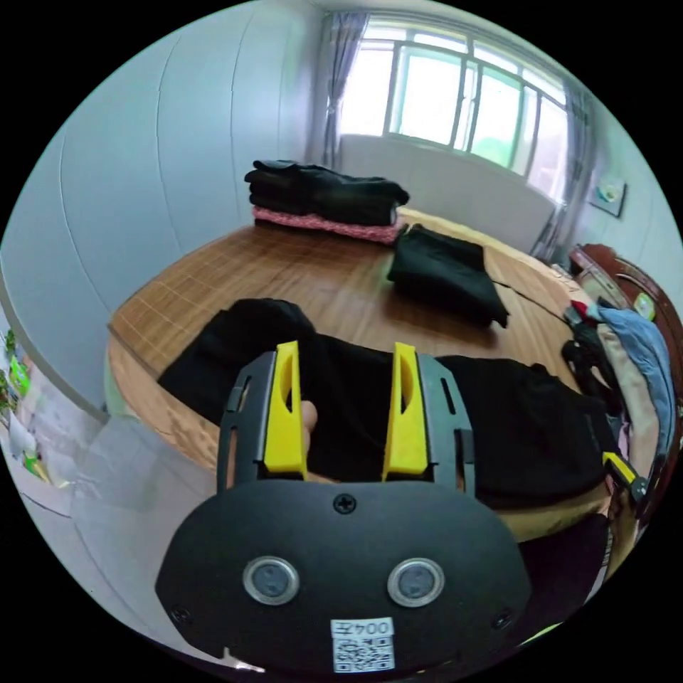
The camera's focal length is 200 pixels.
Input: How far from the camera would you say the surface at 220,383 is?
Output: About 0.407 m.
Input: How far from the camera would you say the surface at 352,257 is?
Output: About 0.873 m.
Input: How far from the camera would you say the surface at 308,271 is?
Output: About 0.765 m.
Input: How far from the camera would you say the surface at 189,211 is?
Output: About 1.219 m.
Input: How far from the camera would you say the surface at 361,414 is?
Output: About 0.396 m.
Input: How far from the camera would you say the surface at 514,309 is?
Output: About 0.778 m.
